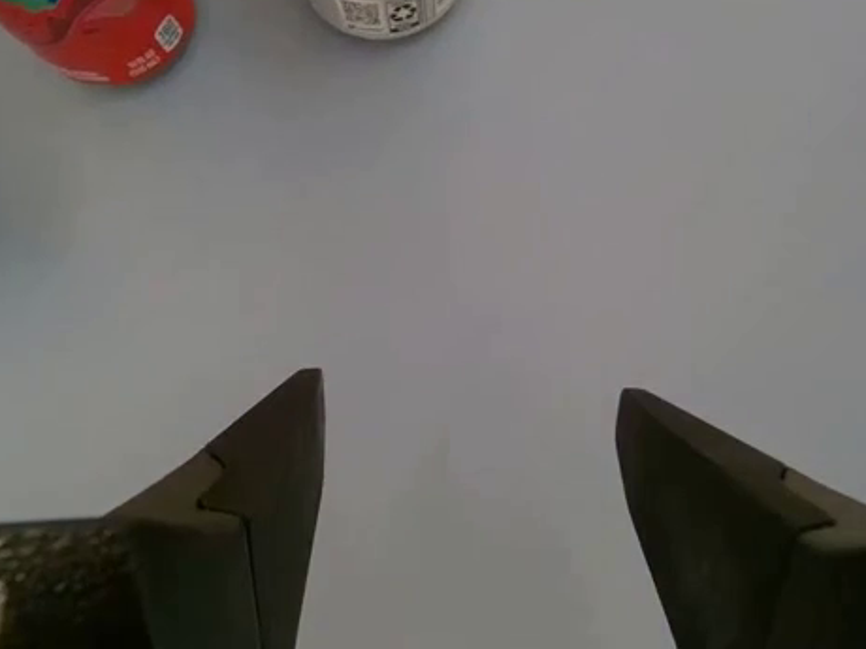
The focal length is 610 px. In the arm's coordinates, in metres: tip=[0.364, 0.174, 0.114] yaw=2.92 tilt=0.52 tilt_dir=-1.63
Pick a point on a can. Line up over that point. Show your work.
Can: at (379, 6)
Going straight down, the gripper lands at: (488, 415)
Error right in the picture ~ -0.036 m
Error up in the picture ~ 0.141 m
Picture right, in the arm's axes = (cos(yaw), sin(yaw)) = (cos(2.92), sin(2.92)) = (-0.976, 0.220)
Picture up, in the arm's axes = (-sin(yaw), cos(yaw)) = (-0.220, -0.976)
Move = error right * picture right + error up * picture up = -0.036 * (-0.976, 0.220) + 0.141 * (-0.220, -0.976) = (0.004, -0.146) m
Goal = tip + move = (0.364, 0.174) + (0.004, -0.146) = (0.368, 0.028) m
Distance to move = sqrt(0.004**2 + (-0.146)**2) = 0.146 m
Lined up before moving (within 0.02 m)? 0.146 >= 0.02, so no
